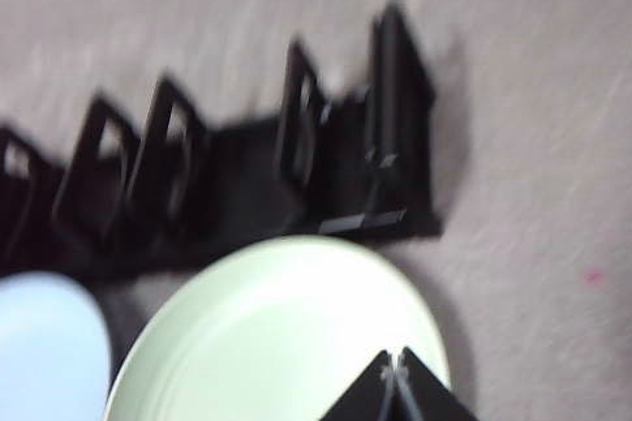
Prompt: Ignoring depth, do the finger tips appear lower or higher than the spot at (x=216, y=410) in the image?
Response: The finger tips are higher in the image.

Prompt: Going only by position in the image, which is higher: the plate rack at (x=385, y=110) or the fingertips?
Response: In the image, the plate rack at (x=385, y=110) appears higher than the fingertips.

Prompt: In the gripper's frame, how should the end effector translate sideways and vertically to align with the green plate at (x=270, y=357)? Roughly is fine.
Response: Left 7 centimeters, then down 11 centimeters.

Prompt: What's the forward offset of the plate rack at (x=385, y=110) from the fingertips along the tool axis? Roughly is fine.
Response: 19 centimeters.

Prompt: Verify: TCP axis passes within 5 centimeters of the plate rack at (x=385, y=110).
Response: Yes.

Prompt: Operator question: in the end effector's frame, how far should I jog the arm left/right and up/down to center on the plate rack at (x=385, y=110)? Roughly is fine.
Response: Left 1 centimeter, then up 3 centimeters.

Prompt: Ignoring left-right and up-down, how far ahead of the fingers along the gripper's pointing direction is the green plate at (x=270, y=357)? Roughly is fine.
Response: 19 centimeters.

